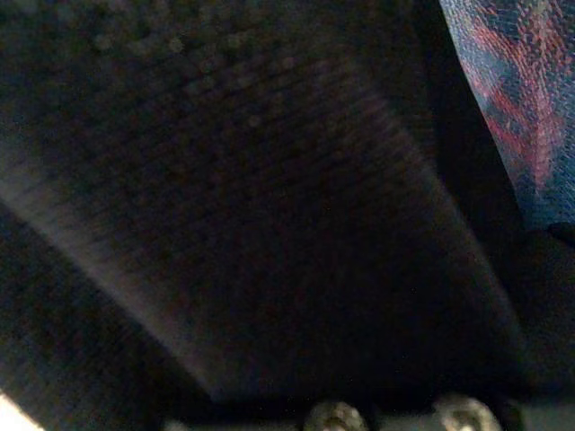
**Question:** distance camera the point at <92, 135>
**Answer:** 0.057m.

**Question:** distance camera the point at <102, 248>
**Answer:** 0.064m.

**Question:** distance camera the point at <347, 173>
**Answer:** 0.066m.

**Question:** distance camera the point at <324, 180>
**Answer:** 0.066m.

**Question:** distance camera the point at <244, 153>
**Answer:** 0.063m.

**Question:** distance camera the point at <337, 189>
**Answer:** 0.066m.

